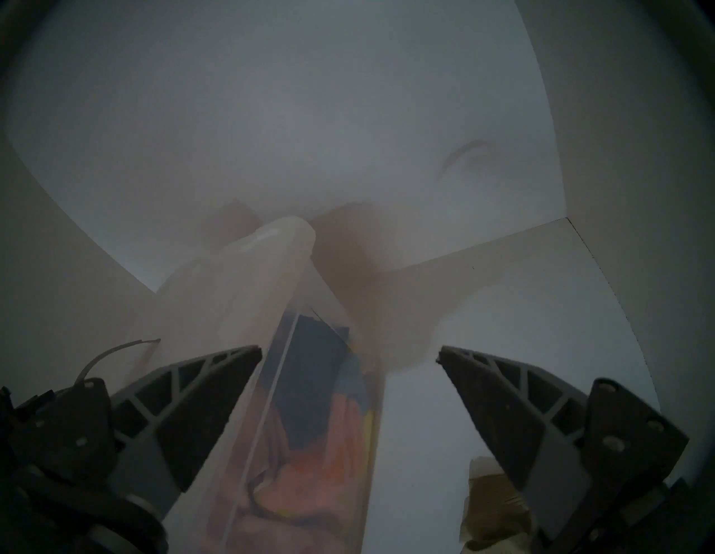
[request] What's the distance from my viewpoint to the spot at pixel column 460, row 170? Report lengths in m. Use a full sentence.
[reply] Seen from the camera, the spot at pixel column 460, row 170 lies at a depth of 0.375 m.
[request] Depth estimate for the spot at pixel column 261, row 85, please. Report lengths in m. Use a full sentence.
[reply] The estimated depth of the spot at pixel column 261, row 85 from the camera is 0.329 m.
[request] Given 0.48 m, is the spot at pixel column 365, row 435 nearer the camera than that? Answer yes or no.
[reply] Yes
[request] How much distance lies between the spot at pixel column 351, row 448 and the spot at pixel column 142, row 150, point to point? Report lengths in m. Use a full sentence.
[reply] The vector from the spot at pixel column 351, row 448 to the spot at pixel column 142, row 150 has a length of 0.557 m.
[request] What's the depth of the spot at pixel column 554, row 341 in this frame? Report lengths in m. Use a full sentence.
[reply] The spot at pixel column 554, row 341 sits 0.290 m from the camera.
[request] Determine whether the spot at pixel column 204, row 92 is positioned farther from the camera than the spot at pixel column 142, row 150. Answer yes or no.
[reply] No
